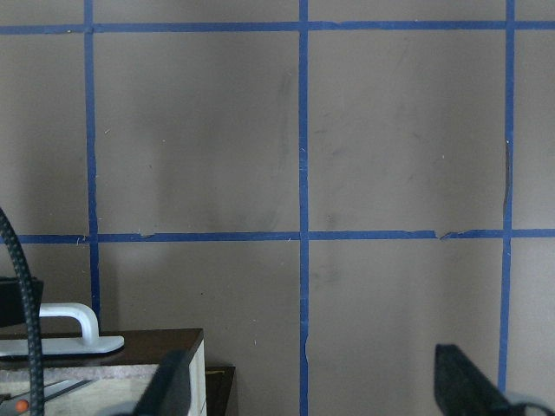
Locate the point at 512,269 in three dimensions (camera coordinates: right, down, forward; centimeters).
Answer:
(27.5, 7.0, 47.4)

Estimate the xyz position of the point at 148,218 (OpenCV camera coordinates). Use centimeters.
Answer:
(-15.0, 1.1, 46.5)

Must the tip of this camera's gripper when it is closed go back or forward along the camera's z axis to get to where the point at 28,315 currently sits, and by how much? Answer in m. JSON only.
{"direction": "forward", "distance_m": 0.076}

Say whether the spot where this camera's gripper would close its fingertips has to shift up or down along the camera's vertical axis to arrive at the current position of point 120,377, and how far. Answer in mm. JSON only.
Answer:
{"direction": "down", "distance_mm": 63}

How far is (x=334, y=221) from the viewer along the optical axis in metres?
0.467

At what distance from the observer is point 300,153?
462mm

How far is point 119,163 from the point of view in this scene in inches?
18.11

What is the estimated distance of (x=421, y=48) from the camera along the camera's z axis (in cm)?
45.5

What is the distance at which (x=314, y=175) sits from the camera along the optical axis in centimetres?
46.3

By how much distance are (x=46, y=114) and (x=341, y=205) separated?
0.352 meters

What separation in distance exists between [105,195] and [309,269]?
0.820 feet

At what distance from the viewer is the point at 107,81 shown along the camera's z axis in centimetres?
45.3

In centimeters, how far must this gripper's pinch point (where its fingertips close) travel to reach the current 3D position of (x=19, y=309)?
19.5

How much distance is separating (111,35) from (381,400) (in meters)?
0.527

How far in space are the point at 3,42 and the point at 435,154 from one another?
50.7 centimetres

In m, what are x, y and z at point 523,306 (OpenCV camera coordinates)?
(0.291, 0.115, 0.477)

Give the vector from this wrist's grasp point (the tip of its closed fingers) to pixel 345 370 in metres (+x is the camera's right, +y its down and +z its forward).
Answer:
(0.068, 0.134, 0.319)

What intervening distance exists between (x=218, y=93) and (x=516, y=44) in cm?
34.3

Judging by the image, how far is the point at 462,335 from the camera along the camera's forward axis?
1.570ft

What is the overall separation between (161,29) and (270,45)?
123 millimetres

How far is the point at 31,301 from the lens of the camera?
0.244m

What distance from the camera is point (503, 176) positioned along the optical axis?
0.466m
